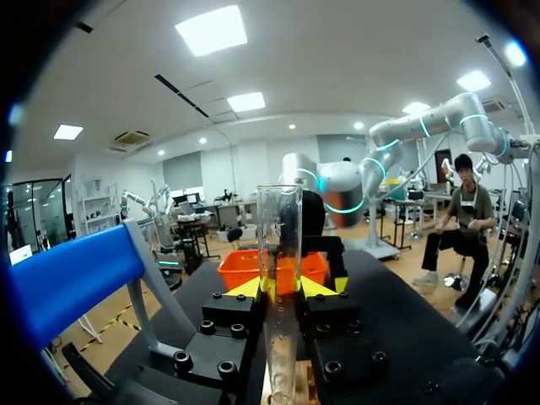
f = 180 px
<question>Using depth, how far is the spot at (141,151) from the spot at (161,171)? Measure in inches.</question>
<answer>82.1 inches.</answer>
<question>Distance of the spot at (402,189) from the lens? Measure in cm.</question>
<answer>209.6 centimeters.</answer>
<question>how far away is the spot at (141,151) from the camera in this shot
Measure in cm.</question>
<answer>336.9 centimeters.</answer>
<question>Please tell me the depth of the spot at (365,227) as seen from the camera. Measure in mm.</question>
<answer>3617 millimeters.</answer>
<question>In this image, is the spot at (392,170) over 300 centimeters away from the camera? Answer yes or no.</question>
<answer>Yes.</answer>
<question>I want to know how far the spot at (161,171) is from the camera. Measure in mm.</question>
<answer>5324 millimeters.</answer>
